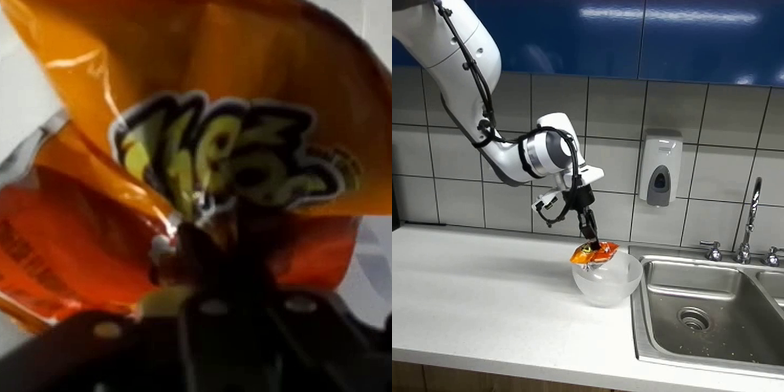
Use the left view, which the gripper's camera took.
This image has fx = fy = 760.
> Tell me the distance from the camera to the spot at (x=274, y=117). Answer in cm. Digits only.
14.2
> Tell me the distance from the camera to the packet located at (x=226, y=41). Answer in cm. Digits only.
13.7
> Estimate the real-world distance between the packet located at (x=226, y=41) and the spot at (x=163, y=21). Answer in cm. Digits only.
1.2
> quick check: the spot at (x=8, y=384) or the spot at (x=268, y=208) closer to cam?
spot at (x=8, y=384)
